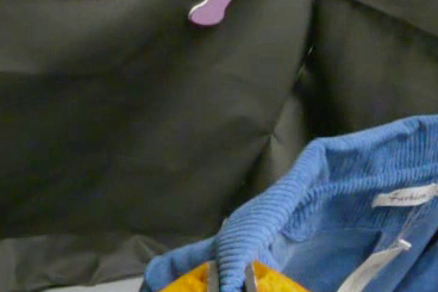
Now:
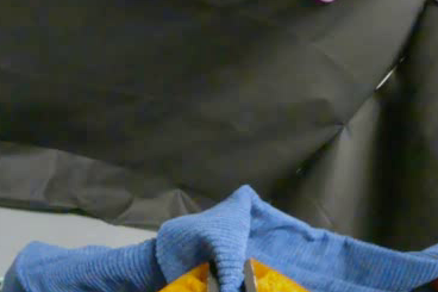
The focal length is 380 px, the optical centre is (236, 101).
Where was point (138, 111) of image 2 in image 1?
[68, 186]
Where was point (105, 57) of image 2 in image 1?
[14, 153]
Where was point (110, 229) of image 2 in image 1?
[90, 291]
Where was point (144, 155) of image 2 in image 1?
[92, 219]
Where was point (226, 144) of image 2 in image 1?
[164, 184]
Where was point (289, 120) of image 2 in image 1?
[216, 145]
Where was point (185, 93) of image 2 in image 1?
[104, 157]
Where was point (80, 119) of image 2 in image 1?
[18, 211]
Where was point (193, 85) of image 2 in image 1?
[109, 147]
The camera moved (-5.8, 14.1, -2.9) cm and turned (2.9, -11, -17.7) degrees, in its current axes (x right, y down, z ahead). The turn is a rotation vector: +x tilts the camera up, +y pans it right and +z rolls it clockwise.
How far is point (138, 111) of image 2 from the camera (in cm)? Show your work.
Same point in image 1: (68, 186)
Lens distortion: too large to triangulate
Depth ≈ 93.8 cm
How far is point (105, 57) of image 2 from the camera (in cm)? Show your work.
Same point in image 1: (14, 153)
Lens distortion: too large to triangulate
Depth ≈ 79.0 cm
